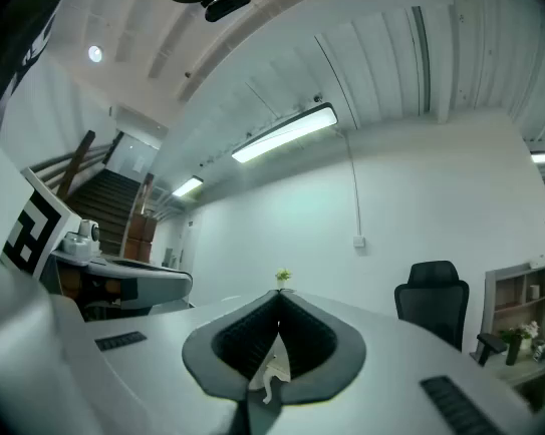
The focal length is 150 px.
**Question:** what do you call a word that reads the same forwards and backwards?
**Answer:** it's called a palindrome, like 'level'.

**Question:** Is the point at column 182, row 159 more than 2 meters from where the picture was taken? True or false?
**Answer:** True

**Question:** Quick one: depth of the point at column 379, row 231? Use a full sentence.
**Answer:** The z-distance from the camera to the point at column 379, row 231 is 1.06 meters.

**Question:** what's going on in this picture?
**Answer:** it's a wide-angle view from a gripper over a pale desk in a white-walled office, with keyboards, a black office chair and a staircase in the background.

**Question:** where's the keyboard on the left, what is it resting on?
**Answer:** on the pale desk

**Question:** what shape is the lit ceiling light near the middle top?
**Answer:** a long rectangle

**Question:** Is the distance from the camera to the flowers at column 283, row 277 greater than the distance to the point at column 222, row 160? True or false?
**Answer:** False

